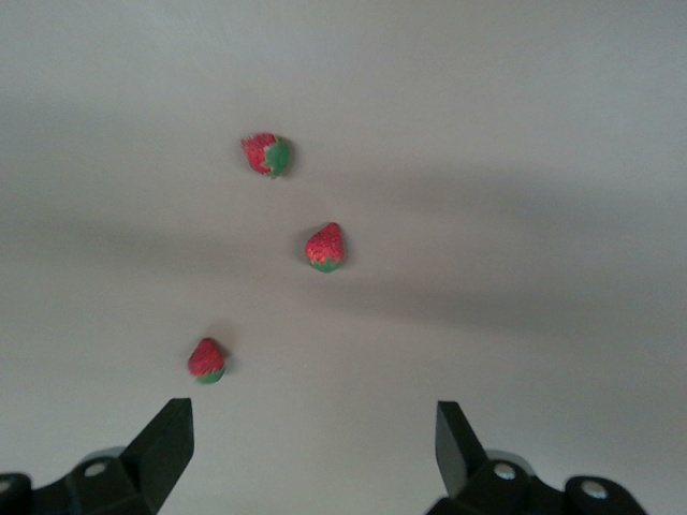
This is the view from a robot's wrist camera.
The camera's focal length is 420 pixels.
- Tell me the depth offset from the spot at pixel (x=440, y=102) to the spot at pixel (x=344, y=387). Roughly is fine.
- 0.10 m.
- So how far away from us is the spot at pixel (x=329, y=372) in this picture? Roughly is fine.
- 0.39 m.
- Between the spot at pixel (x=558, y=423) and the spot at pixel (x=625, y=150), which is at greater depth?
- The spot at pixel (x=558, y=423).
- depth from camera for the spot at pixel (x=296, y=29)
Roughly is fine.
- 0.29 m.
